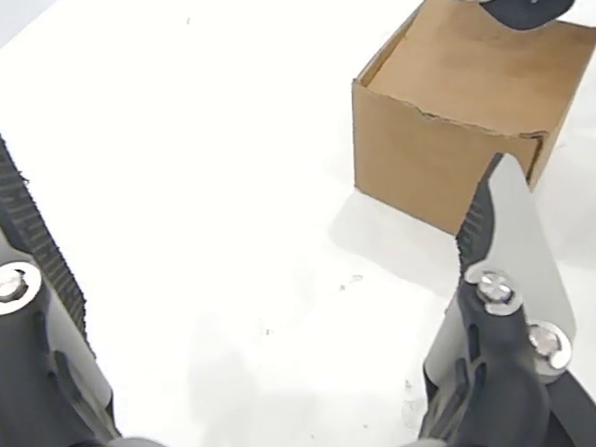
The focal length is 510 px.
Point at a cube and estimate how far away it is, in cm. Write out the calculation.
Position in the image: (472, 110)
Edge pixels: (366, 65), (554, 144)
Size in pixels = sqrt((554 - 366)^2 + (144 - 65)^2) = 204 px
True size: about 8.7 cm
Depth = focal length * true size / size in pixels = 510 * 8.7 / 204 = 21.8 cm
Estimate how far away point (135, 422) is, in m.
0.222
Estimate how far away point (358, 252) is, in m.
0.259
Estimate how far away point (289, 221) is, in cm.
27.8
